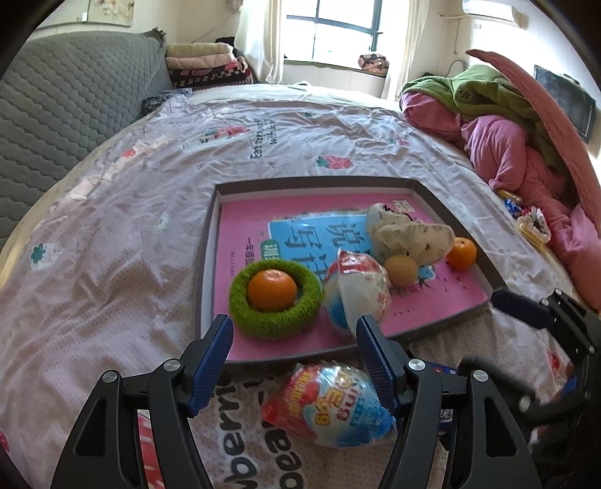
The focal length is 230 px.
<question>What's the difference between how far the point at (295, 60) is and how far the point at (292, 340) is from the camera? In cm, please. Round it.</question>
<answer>177 cm</answer>
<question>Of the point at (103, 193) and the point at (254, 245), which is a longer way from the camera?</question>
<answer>The point at (103, 193)</answer>
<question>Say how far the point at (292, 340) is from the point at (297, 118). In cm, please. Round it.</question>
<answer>60 cm</answer>
